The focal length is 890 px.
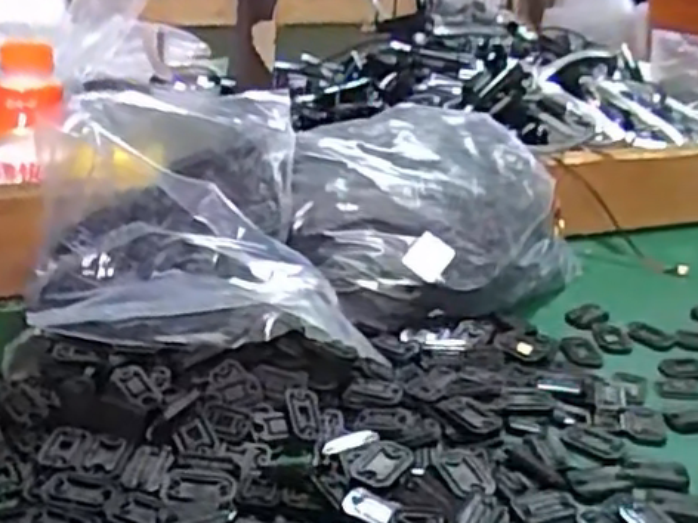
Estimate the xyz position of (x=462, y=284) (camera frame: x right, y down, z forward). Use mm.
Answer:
(92, 19, 720)

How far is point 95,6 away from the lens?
1432 millimetres

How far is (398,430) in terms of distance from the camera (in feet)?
1.888

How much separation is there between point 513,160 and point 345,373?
0.296m

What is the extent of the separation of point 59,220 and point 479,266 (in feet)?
1.119

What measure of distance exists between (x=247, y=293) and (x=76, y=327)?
11.1 cm

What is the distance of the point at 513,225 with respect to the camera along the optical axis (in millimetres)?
758

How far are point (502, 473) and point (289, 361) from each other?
165mm

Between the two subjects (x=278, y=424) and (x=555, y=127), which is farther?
(x=555, y=127)

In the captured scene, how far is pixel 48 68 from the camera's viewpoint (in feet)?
2.321

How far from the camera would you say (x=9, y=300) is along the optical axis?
0.718 metres

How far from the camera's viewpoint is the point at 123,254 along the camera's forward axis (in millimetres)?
664

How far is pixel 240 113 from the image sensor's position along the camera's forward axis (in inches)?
28.46

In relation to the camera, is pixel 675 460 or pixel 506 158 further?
pixel 506 158

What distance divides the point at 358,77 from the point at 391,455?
62.6 cm

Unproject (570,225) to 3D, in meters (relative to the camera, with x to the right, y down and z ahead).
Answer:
(0.232, -0.038, 0.923)

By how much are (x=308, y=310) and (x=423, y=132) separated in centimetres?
25.8

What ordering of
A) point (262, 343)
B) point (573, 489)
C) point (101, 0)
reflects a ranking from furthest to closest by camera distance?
1. point (101, 0)
2. point (262, 343)
3. point (573, 489)

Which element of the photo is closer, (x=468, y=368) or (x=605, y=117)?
(x=468, y=368)

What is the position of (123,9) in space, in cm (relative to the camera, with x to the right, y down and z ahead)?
(-35.4, -39.6, 140.0)

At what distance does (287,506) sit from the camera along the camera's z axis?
1.675 ft

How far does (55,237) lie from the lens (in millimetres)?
700

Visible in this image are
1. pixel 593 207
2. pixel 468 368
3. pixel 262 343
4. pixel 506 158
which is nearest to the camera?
pixel 262 343
